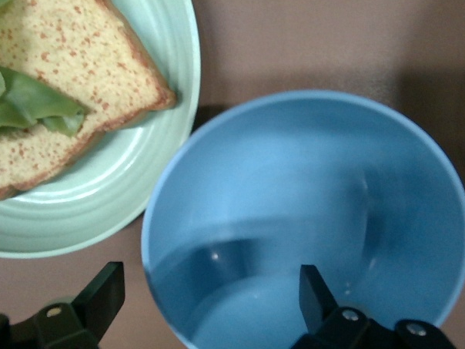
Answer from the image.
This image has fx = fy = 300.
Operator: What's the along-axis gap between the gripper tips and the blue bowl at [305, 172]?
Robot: 0.010 m from the fingertips.
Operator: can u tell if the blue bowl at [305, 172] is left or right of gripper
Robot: Right, judging by the image.
